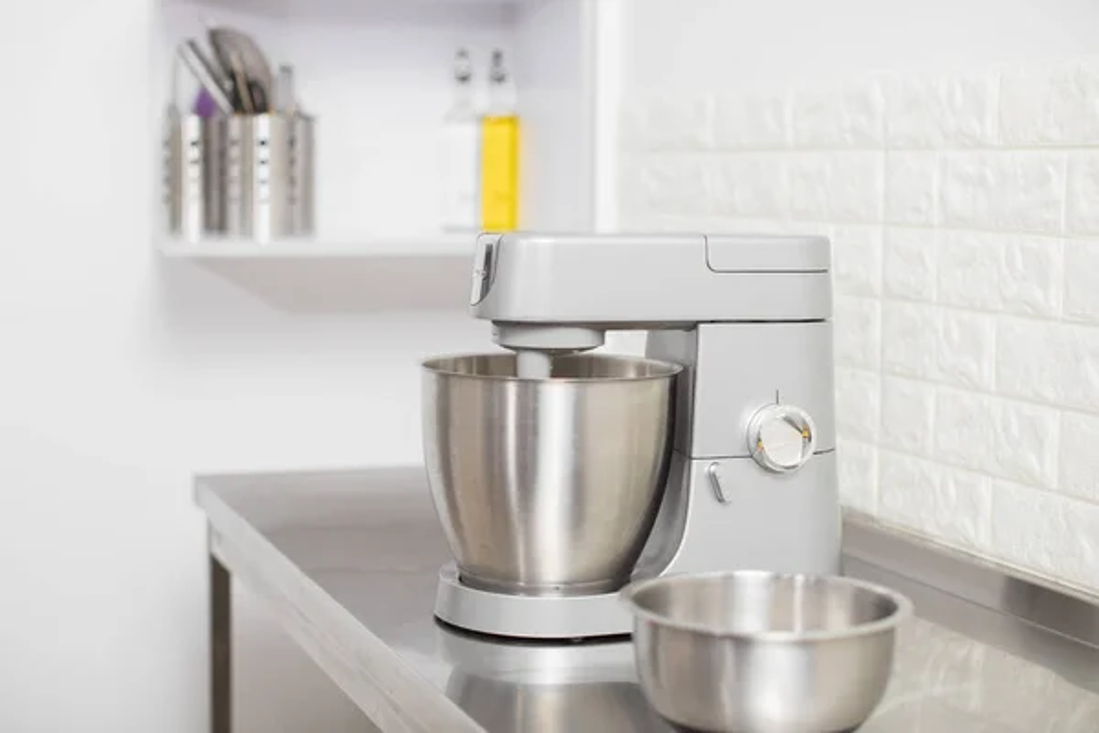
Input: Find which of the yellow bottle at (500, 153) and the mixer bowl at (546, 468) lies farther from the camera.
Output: the yellow bottle
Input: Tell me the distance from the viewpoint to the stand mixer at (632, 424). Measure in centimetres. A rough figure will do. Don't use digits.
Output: two hundred sixteen centimetres
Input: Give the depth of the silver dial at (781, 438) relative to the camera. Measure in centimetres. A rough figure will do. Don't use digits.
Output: two hundred twenty-four centimetres
